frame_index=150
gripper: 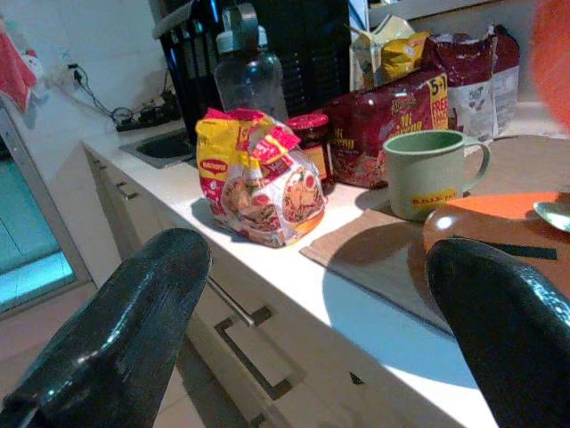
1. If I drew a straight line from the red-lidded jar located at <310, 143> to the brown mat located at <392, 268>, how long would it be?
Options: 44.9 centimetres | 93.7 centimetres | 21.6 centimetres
21.6 centimetres
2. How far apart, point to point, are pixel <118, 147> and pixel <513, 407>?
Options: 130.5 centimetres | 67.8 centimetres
130.5 centimetres
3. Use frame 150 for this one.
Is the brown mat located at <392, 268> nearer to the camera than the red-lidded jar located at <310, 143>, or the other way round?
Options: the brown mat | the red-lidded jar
the brown mat
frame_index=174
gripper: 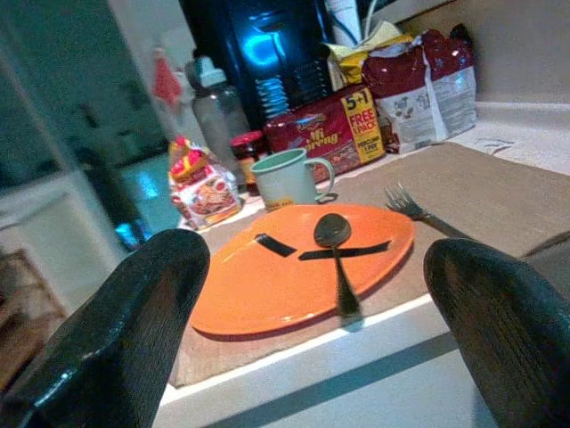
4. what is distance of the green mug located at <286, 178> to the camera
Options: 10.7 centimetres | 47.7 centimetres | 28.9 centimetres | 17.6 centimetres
47.7 centimetres
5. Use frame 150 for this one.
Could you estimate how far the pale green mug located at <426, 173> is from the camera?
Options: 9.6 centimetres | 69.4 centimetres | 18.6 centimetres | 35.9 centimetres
35.9 centimetres
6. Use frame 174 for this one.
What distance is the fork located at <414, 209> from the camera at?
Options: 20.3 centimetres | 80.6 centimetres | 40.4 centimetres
40.4 centimetres
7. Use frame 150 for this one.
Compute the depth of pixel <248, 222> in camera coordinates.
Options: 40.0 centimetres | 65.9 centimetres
40.0 centimetres
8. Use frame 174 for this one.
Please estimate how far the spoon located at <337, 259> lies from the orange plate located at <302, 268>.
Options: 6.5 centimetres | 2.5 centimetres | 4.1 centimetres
4.1 centimetres
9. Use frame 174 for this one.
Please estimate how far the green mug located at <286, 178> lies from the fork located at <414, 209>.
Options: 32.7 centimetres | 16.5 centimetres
16.5 centimetres
